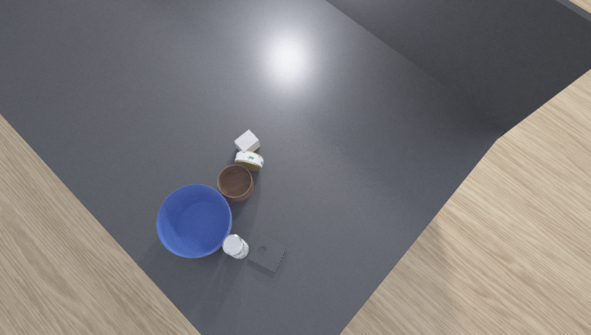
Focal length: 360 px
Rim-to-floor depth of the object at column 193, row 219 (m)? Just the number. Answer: 0.11
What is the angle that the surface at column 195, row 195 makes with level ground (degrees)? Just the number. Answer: 73
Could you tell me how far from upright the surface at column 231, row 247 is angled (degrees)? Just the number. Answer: 90
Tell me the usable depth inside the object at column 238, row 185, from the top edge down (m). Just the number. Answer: 0.05
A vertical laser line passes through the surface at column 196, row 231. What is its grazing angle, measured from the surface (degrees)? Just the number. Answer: 90
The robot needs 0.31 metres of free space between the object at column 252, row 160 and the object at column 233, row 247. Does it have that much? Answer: nope
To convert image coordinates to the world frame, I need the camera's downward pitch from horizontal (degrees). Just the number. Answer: 71
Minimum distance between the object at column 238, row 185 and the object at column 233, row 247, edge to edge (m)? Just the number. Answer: 0.12
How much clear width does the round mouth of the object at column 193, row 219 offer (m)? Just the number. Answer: 0.20
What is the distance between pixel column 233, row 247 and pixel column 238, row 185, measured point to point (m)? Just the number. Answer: 0.24
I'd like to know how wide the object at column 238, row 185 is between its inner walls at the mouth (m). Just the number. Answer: 0.10
